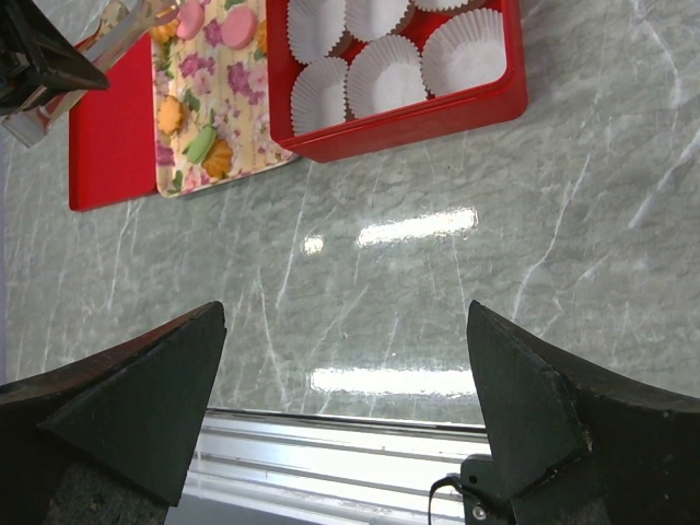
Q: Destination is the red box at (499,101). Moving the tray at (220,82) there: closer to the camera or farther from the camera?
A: closer
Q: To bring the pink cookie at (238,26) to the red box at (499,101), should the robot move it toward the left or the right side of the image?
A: right
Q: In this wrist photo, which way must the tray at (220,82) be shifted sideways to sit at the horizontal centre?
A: right
